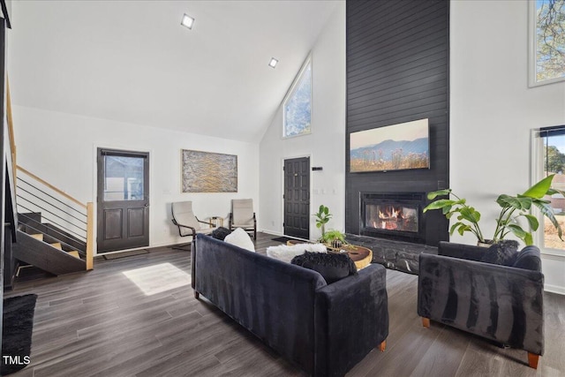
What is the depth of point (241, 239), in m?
2.502
